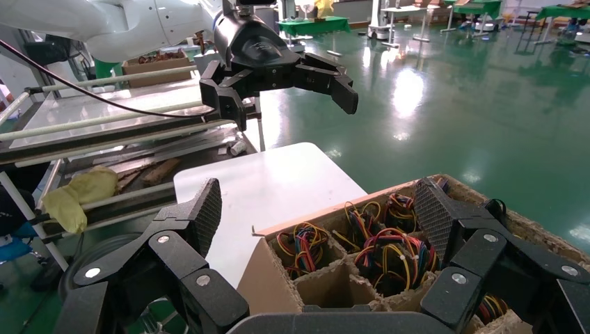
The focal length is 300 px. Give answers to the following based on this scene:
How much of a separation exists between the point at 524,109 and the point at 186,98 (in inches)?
131.40

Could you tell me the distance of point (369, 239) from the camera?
47.1cm

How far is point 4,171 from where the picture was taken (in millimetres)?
1122

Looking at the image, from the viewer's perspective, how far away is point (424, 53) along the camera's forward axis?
496.2 centimetres

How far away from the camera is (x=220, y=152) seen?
184.7 centimetres

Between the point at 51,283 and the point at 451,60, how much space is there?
5274 mm

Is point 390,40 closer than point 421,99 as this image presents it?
No

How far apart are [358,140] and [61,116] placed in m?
2.10

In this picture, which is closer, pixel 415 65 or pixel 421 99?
pixel 421 99

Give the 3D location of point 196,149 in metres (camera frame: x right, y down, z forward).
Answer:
(-0.625, -0.127, 1.882)

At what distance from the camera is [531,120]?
2.90 m

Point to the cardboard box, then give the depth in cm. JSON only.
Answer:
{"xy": [307, 285], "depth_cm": 43.0}

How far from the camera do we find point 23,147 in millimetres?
1105

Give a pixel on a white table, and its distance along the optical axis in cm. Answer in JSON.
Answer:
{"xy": [264, 188], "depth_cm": 103.0}

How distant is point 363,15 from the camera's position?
595.5cm

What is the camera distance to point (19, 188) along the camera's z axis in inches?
54.24

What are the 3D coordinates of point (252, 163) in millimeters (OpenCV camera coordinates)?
(-172, -25, 1166)

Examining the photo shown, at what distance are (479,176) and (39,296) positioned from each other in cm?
280.2

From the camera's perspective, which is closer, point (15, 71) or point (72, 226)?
point (72, 226)
